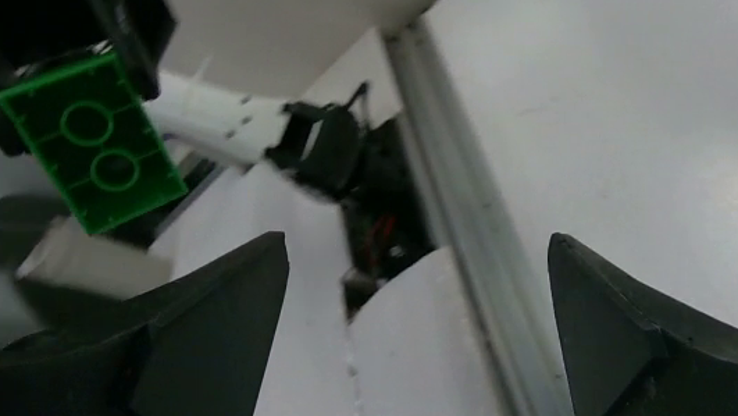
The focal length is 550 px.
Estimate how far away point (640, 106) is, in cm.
45.4
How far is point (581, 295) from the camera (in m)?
0.114
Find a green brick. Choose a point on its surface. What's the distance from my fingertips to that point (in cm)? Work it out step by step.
Where the fingertips would meet: at (416, 244), depth: about 14.9 cm
Green brick: at (81, 118), depth: about 16.0 cm
Forward = object depth - fingertip depth = 16.0 - 14.9 = 1.1 cm
Right of the fingertips: about -10.0 cm
Down from the fingertips: about -3.5 cm
Distance = sqrt(forward^2 + right^2 + down^2) = sqrt(1.1^2 + (-10.0)^2 + (-3.5)^2) = 10.7 cm
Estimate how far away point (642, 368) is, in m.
0.080
